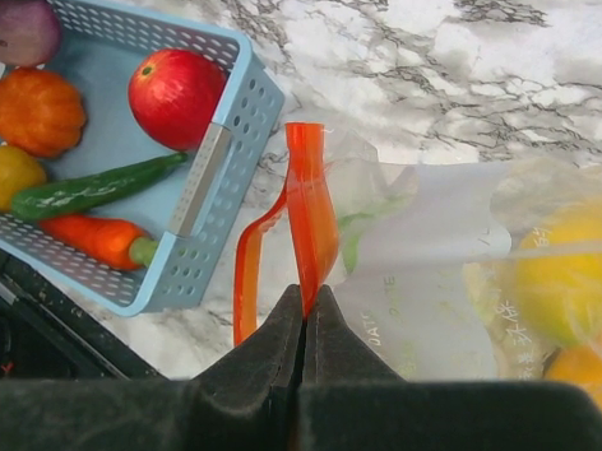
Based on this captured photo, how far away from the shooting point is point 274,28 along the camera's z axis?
43.8cm

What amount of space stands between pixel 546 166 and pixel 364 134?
0.134 m

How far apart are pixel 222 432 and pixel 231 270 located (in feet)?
1.211

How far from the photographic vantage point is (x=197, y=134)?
39.3 cm

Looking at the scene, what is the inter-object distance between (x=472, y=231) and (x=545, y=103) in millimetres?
104

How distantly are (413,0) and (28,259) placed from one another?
0.357 metres

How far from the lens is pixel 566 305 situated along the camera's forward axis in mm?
249

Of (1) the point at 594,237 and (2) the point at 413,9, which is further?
(2) the point at 413,9

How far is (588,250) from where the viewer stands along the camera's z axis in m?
0.254

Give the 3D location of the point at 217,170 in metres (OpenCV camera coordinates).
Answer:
(-0.060, -0.040, 0.370)

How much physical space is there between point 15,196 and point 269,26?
0.866 feet

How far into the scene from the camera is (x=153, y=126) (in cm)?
38.7

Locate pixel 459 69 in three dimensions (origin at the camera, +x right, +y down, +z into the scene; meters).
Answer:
(0.118, -0.116, 0.366)

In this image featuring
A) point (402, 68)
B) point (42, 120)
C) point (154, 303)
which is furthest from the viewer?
point (42, 120)

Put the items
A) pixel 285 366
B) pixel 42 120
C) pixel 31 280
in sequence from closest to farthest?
pixel 285 366, pixel 42 120, pixel 31 280

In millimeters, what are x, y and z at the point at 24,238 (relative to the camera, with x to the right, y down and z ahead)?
(-227, 11, 423)

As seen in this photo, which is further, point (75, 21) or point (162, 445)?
point (75, 21)

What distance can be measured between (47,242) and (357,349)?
1.321 feet

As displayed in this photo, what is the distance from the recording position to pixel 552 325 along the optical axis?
0.845 feet

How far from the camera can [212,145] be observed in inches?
13.31

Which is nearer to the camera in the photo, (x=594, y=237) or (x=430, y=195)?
(x=594, y=237)

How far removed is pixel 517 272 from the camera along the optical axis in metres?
0.277

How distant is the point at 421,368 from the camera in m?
0.313
